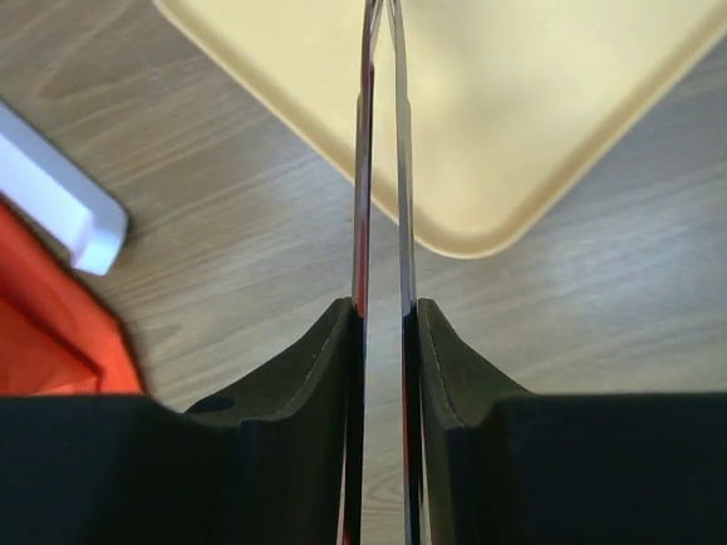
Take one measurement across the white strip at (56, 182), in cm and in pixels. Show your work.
Actual size ≈ 3.6 cm
Edge pixels: (28, 215), (73, 163)
Size in pixels = √((73 − 28)² + (215 − 163)²) = 69 px
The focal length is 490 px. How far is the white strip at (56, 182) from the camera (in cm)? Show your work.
Depth = focal length × actual size ÷ size in pixels = 490 × 3.6 ÷ 69 = 25.6 cm
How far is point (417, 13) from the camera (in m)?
0.22
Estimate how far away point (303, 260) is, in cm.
26.1
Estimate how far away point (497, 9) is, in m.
0.21
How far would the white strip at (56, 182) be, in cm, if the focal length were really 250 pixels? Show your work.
Depth = focal length × actual size ÷ size in pixels = 250 × 3.6 ÷ 69 = 13.0 cm
